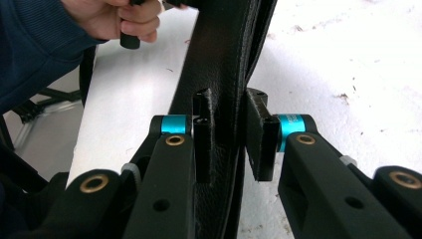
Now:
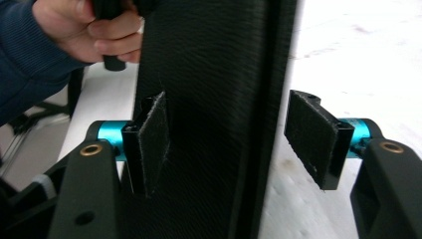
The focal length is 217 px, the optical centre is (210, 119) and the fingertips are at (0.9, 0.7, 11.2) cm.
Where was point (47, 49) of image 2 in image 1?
[67, 26]
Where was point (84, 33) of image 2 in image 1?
[103, 12]
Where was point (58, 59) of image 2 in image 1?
[76, 36]
